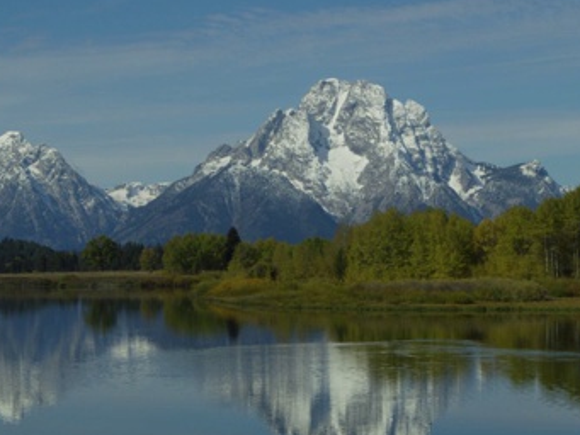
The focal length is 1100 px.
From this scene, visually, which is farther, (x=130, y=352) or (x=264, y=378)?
(x=130, y=352)

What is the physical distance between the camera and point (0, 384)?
201ft

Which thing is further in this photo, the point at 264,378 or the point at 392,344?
the point at 392,344

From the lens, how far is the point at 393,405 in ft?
166

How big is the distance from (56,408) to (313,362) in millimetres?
20487

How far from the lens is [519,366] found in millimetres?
63980

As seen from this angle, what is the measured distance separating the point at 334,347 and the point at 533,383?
75.5 feet

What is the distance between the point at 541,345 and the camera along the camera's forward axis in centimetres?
7591

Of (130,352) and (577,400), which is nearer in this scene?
(577,400)

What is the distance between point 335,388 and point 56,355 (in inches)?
1128

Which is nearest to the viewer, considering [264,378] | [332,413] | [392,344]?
[332,413]

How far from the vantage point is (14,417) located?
49722 mm

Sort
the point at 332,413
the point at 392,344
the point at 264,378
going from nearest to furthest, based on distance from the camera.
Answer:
the point at 332,413
the point at 264,378
the point at 392,344

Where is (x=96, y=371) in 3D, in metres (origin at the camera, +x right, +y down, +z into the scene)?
(-11.99, 9.53, 67.69)

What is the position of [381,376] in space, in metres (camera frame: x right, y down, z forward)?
(5.05, 8.75, 60.40)

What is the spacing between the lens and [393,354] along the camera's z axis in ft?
235

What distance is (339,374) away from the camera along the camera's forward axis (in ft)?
204

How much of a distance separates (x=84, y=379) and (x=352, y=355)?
58.7 ft

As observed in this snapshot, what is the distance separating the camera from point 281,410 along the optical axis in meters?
51.0

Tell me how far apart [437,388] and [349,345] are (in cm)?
2337

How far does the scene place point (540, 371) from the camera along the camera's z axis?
203 ft

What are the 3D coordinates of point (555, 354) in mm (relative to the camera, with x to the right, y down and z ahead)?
(16834, 8696, 69839)

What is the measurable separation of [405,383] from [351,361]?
36.3 feet
